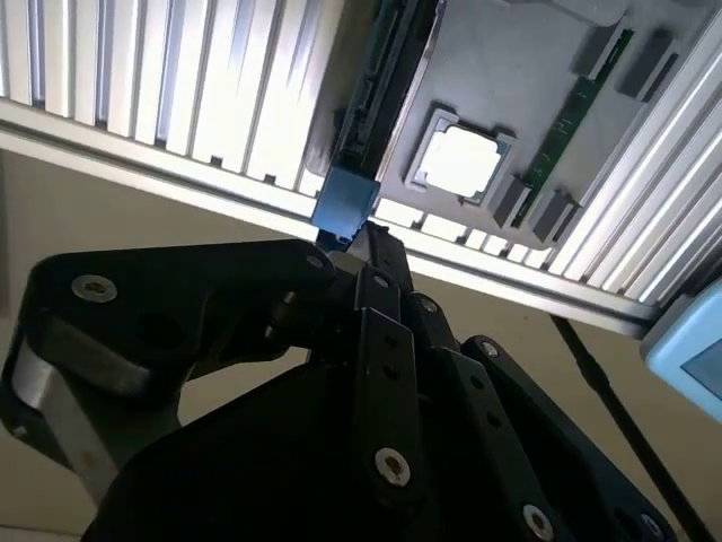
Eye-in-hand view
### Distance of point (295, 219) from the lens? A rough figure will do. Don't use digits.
Three hundred fifty millimetres

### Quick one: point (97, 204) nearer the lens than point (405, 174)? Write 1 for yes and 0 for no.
0

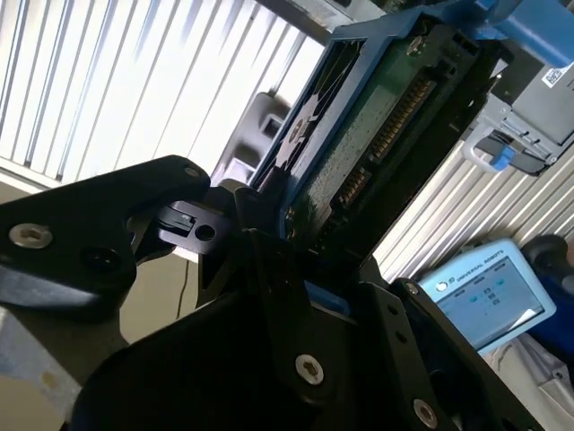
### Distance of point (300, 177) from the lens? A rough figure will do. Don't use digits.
One hundred twenty-five millimetres

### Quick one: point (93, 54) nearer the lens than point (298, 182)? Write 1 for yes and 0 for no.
0

